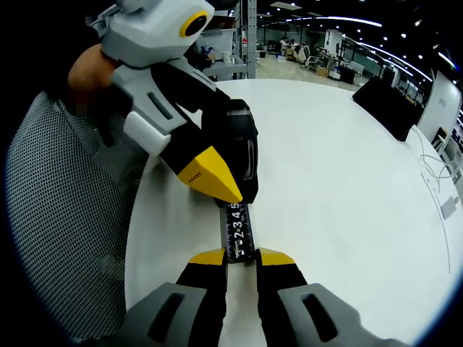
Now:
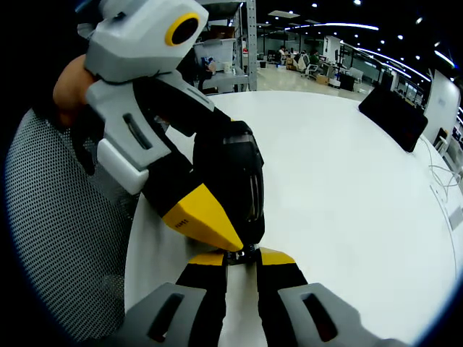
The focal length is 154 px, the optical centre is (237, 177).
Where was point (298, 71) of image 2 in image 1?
[298, 62]
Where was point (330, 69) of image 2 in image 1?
[330, 62]
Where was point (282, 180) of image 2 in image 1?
[277, 157]
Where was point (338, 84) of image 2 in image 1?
[338, 76]
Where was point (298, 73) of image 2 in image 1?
[298, 64]
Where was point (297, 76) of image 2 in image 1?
[297, 67]
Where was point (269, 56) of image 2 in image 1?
[269, 46]
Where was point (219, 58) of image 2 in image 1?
[219, 48]
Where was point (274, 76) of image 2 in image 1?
[274, 67]
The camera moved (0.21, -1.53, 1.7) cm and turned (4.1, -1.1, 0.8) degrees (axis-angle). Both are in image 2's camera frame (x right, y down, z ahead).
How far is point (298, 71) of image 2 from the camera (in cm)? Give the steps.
Same point in image 1: (298, 62)
Lens distortion: too large to triangulate
Estimated depth ≈ 395.3 cm
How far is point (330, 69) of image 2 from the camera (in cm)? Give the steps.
Same point in image 1: (330, 62)
Lens distortion: too large to triangulate
Estimated depth ≈ 305.2 cm
